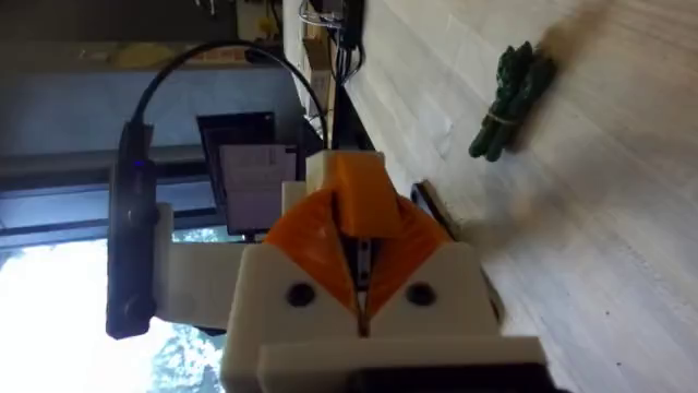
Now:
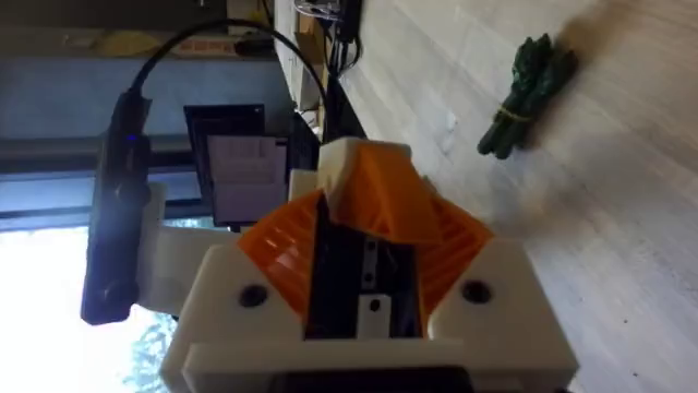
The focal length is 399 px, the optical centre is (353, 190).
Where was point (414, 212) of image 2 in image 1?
[376, 215]
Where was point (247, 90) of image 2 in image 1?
[257, 97]
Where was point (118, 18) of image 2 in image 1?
[132, 32]
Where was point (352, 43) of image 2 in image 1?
[355, 50]
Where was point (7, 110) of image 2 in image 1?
[29, 125]
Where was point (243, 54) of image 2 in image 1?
[254, 61]
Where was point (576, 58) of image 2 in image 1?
[554, 64]
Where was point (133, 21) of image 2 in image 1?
[146, 34]
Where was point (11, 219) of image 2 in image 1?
[35, 230]
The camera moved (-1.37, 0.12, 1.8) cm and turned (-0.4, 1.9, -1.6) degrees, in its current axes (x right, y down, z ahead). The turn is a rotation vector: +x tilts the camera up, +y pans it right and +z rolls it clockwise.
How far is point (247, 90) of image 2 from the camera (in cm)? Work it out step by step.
In image 1: (257, 97)
Lens distortion: small
Without the rotation = (257, 97) rotated by (0.4, -1.9, 1.6) degrees = (245, 90)
Parallax in x = 245 - 247 = -2 px, too small to triangulate
Estimated depth ≈ 295.4 cm
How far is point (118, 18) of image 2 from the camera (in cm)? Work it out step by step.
In image 1: (132, 32)
Lens distortion: small
Without the rotation = (132, 32) rotated by (0.4, -1.9, 1.6) degrees = (118, 19)
Parallax in y = 19 - 18 = 1 px, too small to triangulate
Estimated depth ≈ 285.5 cm
